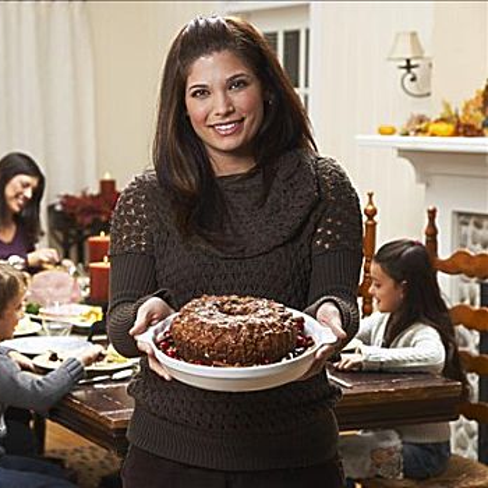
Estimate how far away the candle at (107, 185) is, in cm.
649.2
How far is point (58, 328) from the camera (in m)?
3.479
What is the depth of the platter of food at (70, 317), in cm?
371.5
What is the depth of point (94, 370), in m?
2.934
